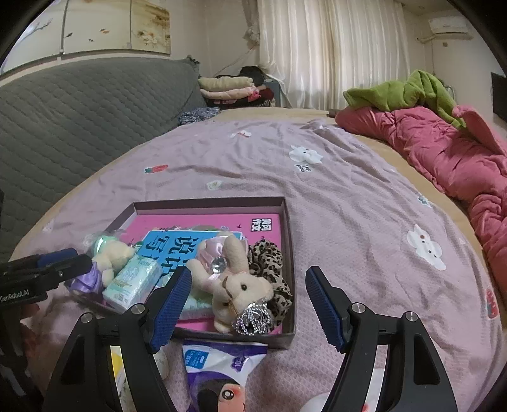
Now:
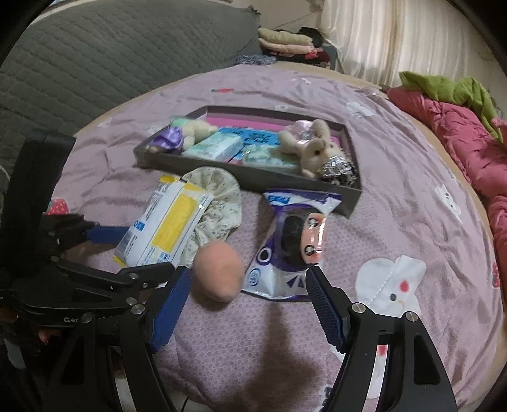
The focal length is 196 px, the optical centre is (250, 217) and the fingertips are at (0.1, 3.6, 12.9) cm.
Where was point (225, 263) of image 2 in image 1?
out of view
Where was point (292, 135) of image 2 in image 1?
[202, 265]
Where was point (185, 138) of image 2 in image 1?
[103, 273]
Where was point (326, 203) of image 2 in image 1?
[243, 368]
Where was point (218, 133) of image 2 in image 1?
[134, 259]
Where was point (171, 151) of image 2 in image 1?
[91, 294]
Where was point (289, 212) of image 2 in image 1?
[202, 385]
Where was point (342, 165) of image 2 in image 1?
[257, 321]
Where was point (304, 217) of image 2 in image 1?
[217, 391]
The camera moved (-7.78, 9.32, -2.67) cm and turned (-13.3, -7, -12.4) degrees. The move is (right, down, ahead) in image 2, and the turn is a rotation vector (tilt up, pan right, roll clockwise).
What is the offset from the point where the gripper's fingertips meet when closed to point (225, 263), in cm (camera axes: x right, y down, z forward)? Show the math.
In image 1: out of view, so can't triangulate
Depth by eye ≈ 13.2 cm
Right of the camera = (x - centre x) * depth / focal length = (225 - 250) * 13.2 / 196 = -1.7 cm
Down from the camera = (y - centre y) * depth / focal length = (263 - 217) * 13.2 / 196 = 3.1 cm
Offset = (right, down, depth) - fingertips = (-1.7, 3.1, 13.2) - (0.1, 3.6, 12.9) = (-1.8, -0.5, 0.3) cm
Between the fingers? yes
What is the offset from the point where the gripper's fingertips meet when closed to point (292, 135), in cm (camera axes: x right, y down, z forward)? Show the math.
In image 1: (202, 265)
Lens distortion: too large to triangulate
Depth by eye ≈ 21.5 cm
Right of the camera ≈ 5.0 cm
Down from the camera ≈ -9.8 cm
Offset = (right, down, depth) - fingertips = (5.0, -9.8, 21.5) - (0.1, 3.6, 12.9) = (4.9, -13.4, 8.6) cm
Between the fingers? no
